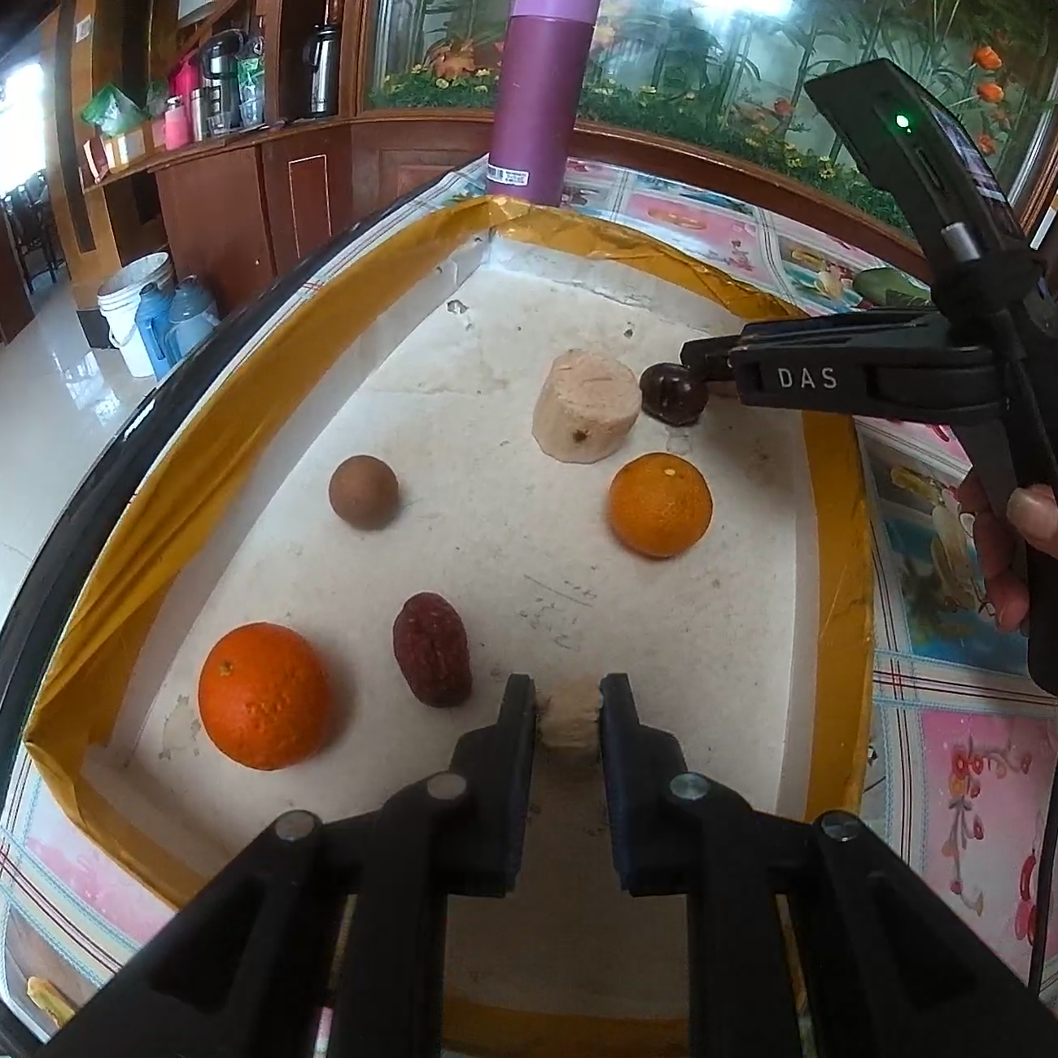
For the yellow-rimmed white tray @ (833, 505) to get to the tall tan chunk, it must be dragged across the image to the left.
For the mandarin to get to the red date, it must be dragged across the image to the left.
To be horizontally centred in the photo, the brown round fruit @ (363, 493) would need to move right.
The dark fruit @ (675, 393), when compared with the brown round fruit @ (363, 493) in the photo, sits on the right.
Sliding the red date over to the tall tan chunk would move it in the image in this vertical direction: up.
toward the red date, the camera-relative depth direction for the dark fruit @ (675, 393): closer
